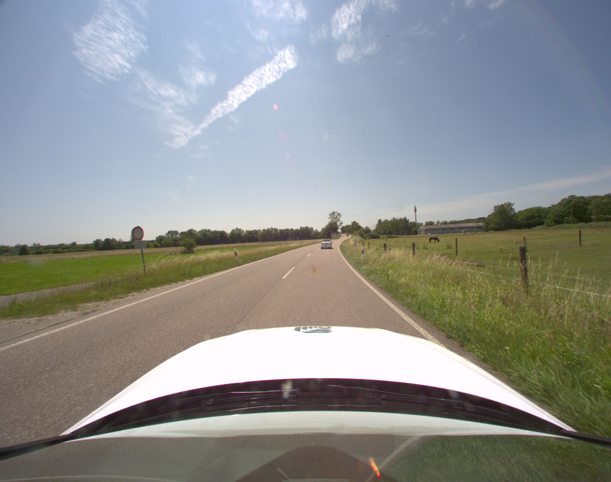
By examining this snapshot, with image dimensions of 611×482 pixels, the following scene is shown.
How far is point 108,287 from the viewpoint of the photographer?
25.0 ft

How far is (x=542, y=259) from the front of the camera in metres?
14.5

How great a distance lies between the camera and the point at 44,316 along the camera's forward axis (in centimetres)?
520

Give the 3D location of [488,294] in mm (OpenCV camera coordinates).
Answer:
(3913, 1175, 5005)

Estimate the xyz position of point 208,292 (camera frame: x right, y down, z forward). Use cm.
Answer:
(-305, 157, 693)

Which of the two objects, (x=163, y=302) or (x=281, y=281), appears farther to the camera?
(x=281, y=281)

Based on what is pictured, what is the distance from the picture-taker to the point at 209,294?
670cm

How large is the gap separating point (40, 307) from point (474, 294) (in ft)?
35.2

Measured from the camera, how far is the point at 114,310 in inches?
204

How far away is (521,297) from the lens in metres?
4.58

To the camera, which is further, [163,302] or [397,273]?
[397,273]

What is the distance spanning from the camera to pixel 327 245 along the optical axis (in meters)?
34.2

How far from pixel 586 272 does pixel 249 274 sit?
1421 centimetres

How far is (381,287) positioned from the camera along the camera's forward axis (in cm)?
725

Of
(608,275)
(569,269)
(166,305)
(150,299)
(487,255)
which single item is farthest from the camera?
(487,255)

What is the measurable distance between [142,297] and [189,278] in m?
3.35

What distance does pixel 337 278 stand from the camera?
900 cm

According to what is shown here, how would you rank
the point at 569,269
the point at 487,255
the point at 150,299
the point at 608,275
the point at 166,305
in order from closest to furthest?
the point at 166,305 < the point at 150,299 < the point at 608,275 < the point at 569,269 < the point at 487,255

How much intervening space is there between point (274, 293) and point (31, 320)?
5.14 m

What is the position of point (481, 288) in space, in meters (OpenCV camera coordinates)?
(4.25, 1.18, 5.65)

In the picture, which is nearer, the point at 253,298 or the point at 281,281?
the point at 253,298

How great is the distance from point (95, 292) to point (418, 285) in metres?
9.97

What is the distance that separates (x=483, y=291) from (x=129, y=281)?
35.8ft
